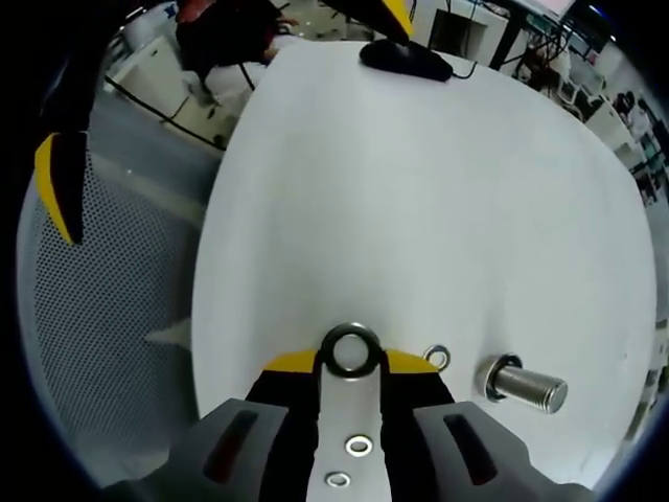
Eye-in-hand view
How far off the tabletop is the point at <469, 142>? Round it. 0 cm
